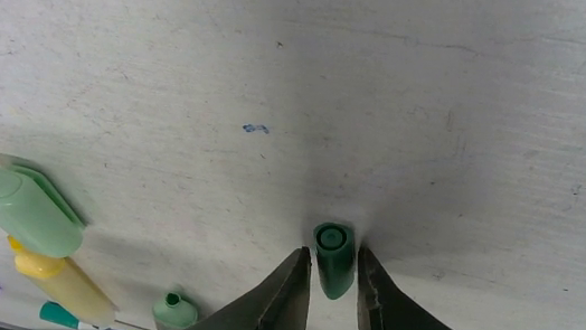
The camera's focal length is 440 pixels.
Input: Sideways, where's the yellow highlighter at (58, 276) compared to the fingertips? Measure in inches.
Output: left: 5.7 in
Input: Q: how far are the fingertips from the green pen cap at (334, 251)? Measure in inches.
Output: ~0.7 in
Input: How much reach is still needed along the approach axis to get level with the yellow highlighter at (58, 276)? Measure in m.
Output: ~0.031 m
